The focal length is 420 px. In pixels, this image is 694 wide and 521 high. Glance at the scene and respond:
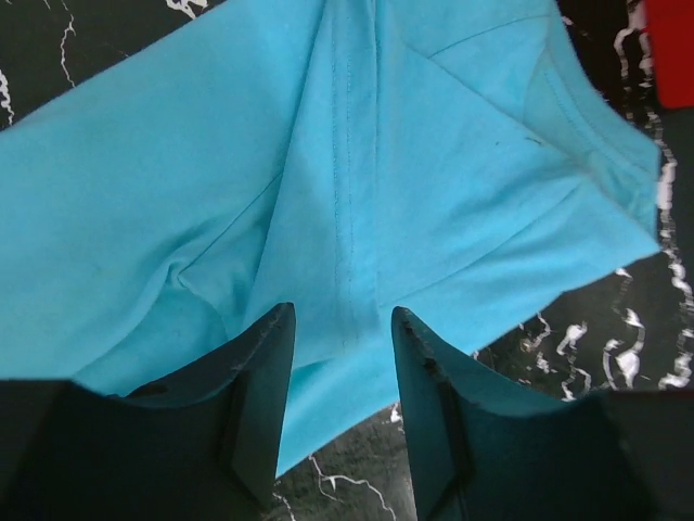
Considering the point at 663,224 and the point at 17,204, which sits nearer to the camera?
the point at 17,204

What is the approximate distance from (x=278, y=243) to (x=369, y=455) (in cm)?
13.7

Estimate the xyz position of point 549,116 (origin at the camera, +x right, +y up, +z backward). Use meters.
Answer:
(0.105, 0.077, -0.220)

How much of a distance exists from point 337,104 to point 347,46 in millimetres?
25

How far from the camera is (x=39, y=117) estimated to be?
171 millimetres

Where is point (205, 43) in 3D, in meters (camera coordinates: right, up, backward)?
(-0.061, 0.093, -0.177)

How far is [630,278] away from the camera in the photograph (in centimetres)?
25.4

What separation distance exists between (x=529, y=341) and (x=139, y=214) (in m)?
0.22

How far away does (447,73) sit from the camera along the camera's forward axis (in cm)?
19.9

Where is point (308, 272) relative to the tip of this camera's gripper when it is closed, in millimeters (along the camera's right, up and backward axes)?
(-17, 15, -49)

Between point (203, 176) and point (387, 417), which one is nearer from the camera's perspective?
point (203, 176)

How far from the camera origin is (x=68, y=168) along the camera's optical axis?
0.579 feet

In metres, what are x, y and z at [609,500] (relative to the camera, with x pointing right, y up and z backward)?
(0.023, -0.021, -0.037)

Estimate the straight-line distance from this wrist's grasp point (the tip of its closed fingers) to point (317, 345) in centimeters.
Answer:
5.4

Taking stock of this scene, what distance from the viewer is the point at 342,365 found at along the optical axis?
21.2 cm

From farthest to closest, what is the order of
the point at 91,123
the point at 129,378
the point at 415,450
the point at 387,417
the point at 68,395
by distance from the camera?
the point at 387,417 → the point at 129,378 → the point at 91,123 → the point at 415,450 → the point at 68,395

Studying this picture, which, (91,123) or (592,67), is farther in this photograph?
(592,67)

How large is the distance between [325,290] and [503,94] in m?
0.13

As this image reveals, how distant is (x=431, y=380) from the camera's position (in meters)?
0.09

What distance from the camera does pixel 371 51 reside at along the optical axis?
18.8cm

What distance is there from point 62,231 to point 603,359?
0.30 meters

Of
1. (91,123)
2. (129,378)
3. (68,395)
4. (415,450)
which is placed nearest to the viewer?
(68,395)

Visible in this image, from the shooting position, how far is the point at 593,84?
8.85 inches

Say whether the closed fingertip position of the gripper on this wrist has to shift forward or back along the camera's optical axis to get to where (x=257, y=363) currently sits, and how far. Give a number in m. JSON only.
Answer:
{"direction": "back", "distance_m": 0.054}

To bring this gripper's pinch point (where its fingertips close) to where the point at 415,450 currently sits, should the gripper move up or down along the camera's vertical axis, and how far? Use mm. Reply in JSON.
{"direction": "down", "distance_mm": 30}

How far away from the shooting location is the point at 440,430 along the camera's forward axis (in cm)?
8.3

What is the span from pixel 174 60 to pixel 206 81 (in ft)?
0.05
